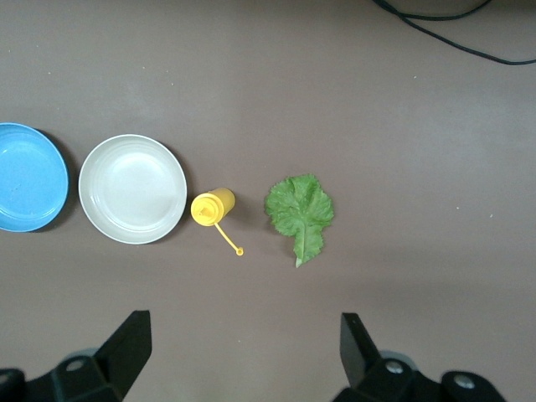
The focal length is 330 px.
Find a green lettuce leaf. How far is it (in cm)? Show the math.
Position in the image: (298, 207)
Opposite edges: (284, 180), (322, 247)
Size in the image = √((322 - 284)² + (247 - 180)²) = 77 px
Physical size ≈ 14.2 cm
Distance from the camera = focal length × physical size / size in the image = 330 × 14.2 / 77 = 60.9 cm
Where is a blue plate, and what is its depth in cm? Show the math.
Position in the image: (34, 177)
Opposite edges: (34, 129), (34, 229)
Size in the image = 229 - 129 = 100 px
Physical size ≈ 18.4 cm
Distance from the camera = focal length × physical size / size in the image = 330 × 18.4 / 100 = 60.7 cm
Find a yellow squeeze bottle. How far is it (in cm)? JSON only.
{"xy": [211, 205], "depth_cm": 45.2}
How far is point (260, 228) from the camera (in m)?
0.610
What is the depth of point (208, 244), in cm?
61.6
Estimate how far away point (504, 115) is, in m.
0.570
